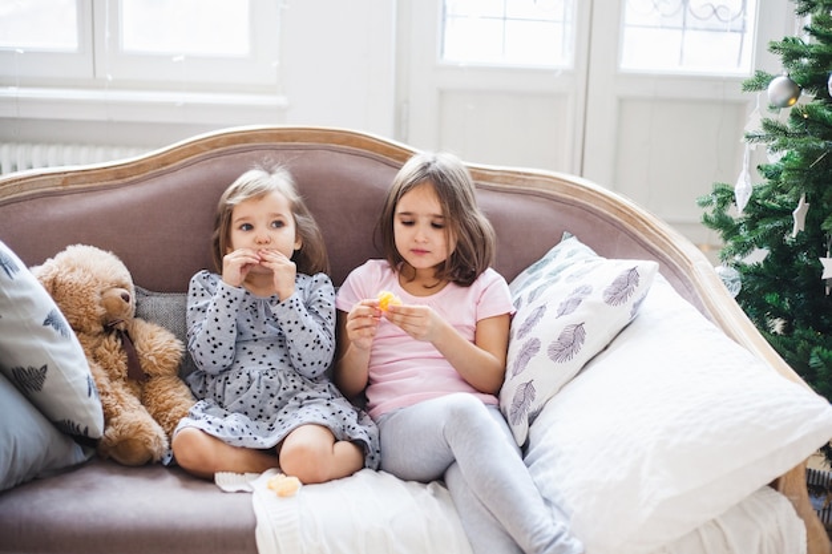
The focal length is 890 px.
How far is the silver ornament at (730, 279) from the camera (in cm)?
216.4
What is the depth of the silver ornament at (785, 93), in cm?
197.6
